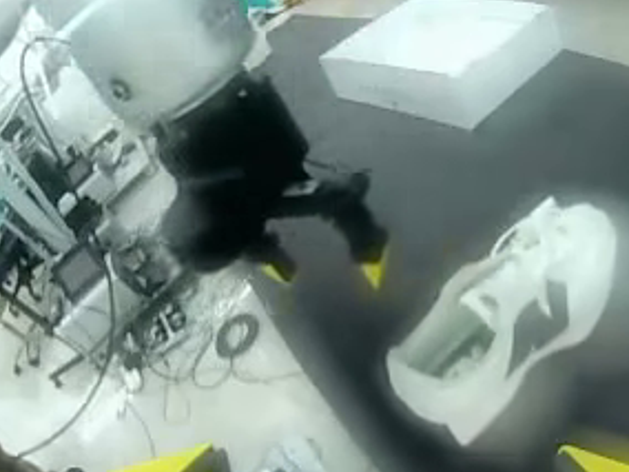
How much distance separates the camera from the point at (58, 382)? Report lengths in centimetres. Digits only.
221
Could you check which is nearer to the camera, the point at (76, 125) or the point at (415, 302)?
point at (415, 302)
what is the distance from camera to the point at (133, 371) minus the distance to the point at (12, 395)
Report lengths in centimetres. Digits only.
-51
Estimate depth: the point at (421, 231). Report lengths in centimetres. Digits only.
60
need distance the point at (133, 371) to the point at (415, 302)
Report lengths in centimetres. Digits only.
175
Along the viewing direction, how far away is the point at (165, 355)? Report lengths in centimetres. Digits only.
190
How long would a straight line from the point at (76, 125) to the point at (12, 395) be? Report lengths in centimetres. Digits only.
249
